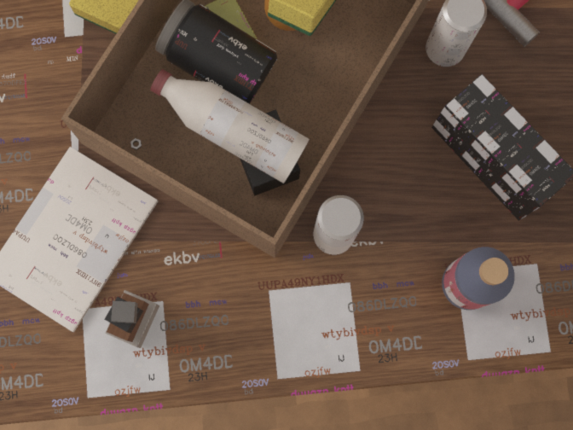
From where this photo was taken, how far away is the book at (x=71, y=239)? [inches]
Close to 46.0 inches.
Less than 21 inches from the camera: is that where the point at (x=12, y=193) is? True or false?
False.
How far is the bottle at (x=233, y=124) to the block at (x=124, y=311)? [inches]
Around 10.0 inches, point to point.
